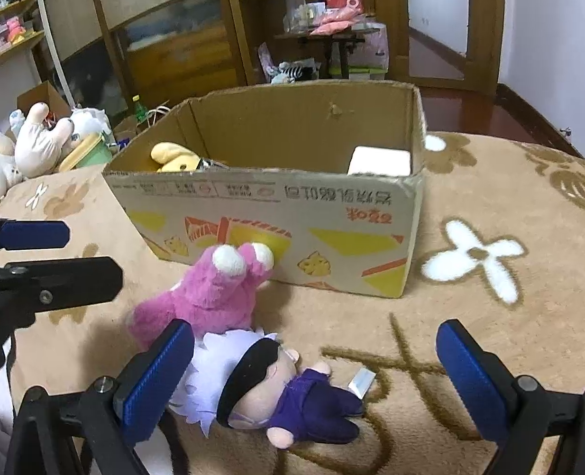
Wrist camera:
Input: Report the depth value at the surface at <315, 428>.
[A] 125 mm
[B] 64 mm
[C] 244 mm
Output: [A]
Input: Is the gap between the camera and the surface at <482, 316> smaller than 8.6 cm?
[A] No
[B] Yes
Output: [A]
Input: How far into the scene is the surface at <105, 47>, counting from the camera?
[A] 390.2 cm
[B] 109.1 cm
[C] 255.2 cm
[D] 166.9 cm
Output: [B]
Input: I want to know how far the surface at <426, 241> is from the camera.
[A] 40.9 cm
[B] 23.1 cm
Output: [B]
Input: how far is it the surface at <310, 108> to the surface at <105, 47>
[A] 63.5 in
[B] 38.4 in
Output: [A]
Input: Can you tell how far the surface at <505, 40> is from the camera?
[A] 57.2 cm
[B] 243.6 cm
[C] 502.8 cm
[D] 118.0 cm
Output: [D]
